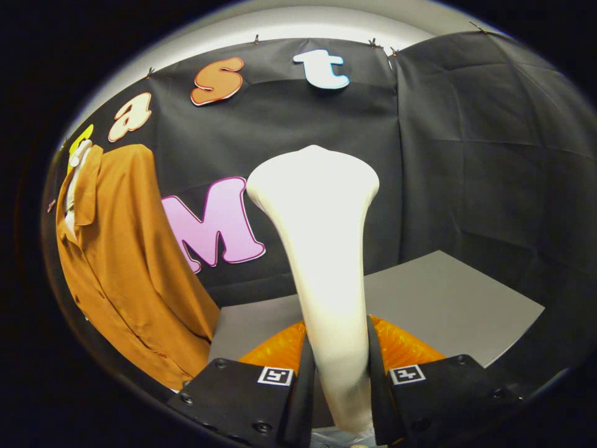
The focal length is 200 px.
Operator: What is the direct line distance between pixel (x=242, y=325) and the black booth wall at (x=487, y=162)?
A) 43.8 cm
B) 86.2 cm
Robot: B)
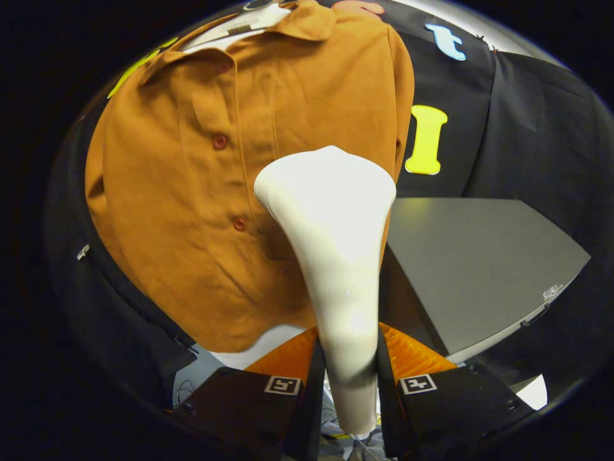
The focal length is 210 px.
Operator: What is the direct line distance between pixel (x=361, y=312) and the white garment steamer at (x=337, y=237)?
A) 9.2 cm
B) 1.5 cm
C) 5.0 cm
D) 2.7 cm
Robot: C)
